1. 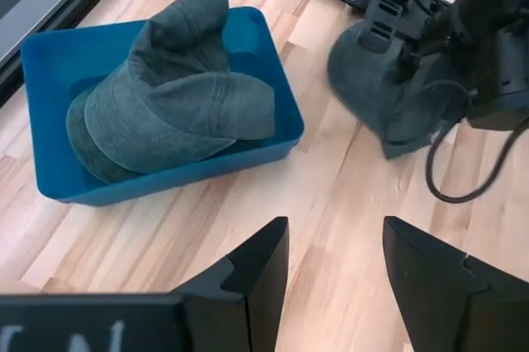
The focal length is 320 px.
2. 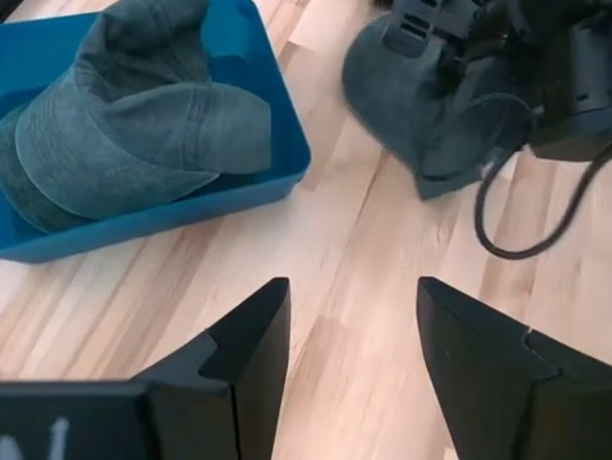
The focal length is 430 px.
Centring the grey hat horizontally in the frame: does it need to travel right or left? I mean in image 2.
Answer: right
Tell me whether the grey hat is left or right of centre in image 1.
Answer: left
